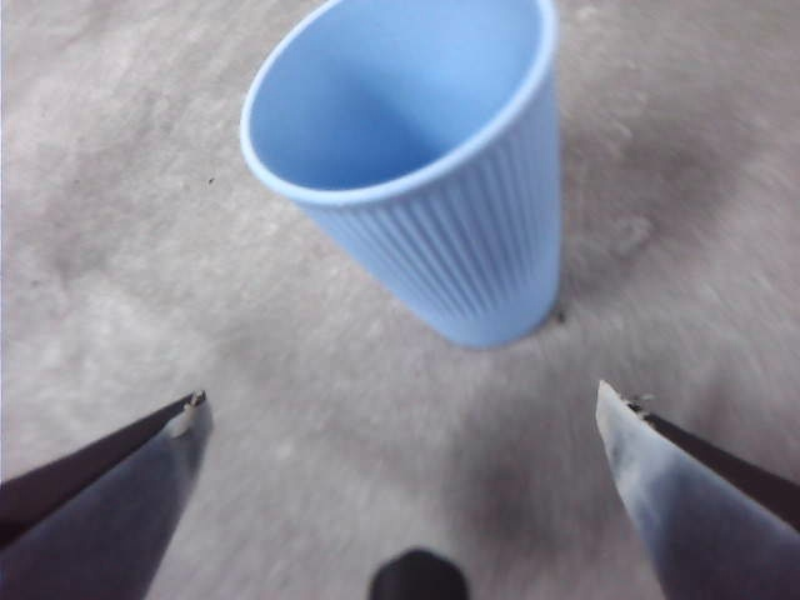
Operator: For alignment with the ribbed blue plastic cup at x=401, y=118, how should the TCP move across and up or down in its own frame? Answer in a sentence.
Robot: It's 0.2 centimetres to the left and 6.1 centimetres up in the gripper's frame.
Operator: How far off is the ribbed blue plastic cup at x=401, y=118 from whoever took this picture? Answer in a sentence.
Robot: It's roughly 18.5 centimetres from the lens.
